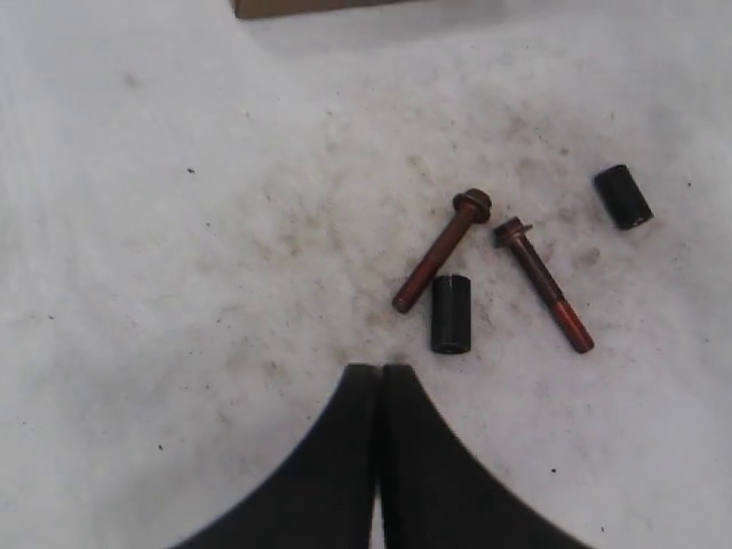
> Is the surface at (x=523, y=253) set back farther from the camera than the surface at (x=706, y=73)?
No.
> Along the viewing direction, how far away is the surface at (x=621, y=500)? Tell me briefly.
Roughly 255mm from the viewpoint.
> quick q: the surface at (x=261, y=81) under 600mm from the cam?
Yes.
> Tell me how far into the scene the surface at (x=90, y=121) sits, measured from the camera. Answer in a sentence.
The surface at (x=90, y=121) sits about 254mm away.
